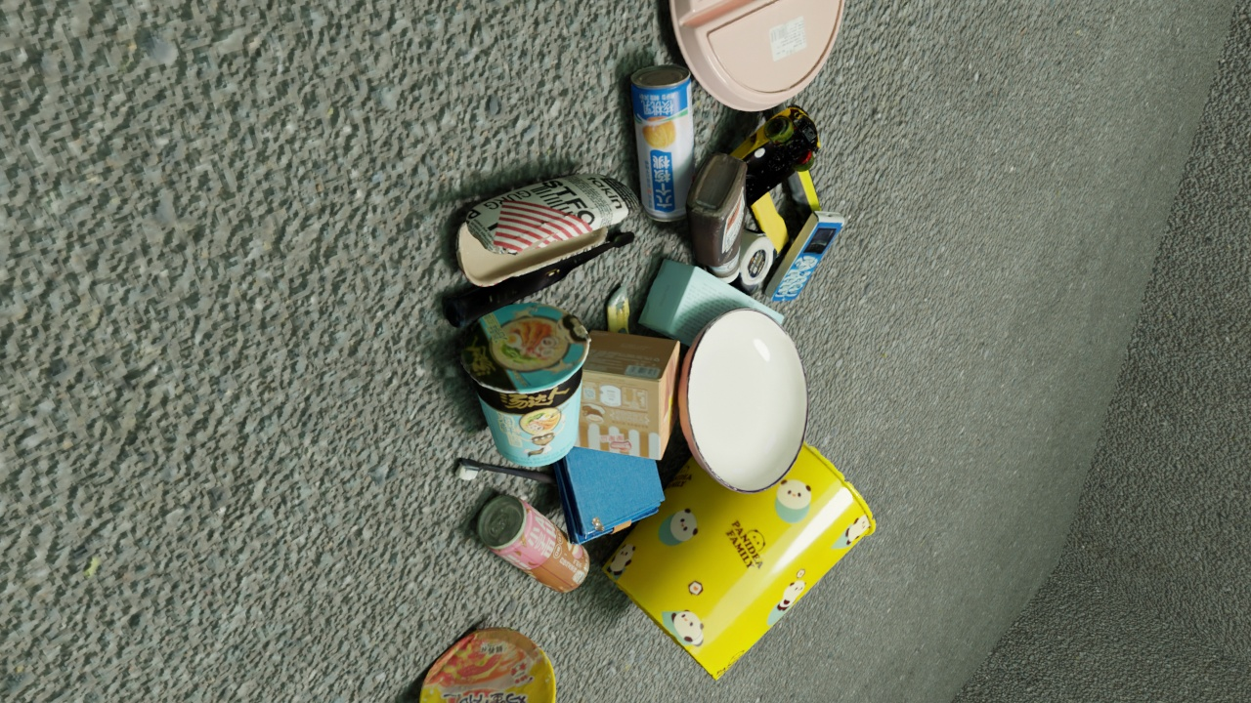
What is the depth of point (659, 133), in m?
0.802
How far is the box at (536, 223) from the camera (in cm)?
76.0
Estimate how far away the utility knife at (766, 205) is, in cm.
100.2
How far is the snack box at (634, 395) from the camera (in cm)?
87.9
